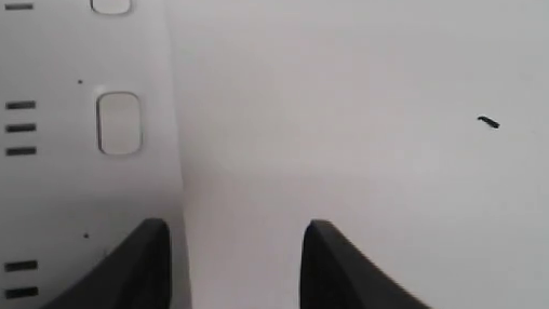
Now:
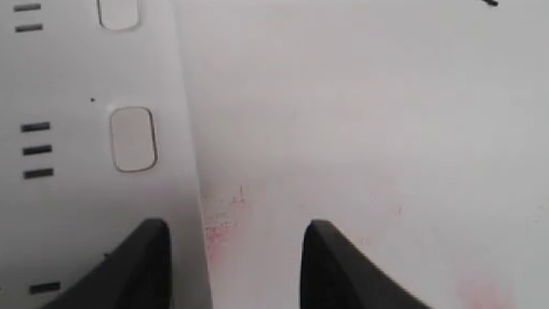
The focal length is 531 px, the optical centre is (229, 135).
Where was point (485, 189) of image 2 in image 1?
out of view
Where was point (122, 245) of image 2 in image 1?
on the gripper
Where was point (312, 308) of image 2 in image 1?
on the gripper
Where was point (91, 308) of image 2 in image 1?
on the gripper
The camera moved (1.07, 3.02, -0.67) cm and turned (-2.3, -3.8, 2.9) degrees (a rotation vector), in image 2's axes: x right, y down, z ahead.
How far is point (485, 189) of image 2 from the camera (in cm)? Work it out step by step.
In image 1: out of view, so can't triangulate
Depth ≈ 19.0 cm
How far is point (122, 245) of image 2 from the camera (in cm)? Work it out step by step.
In image 1: it moves with the camera, so can't triangulate
Depth ≈ 10.8 cm
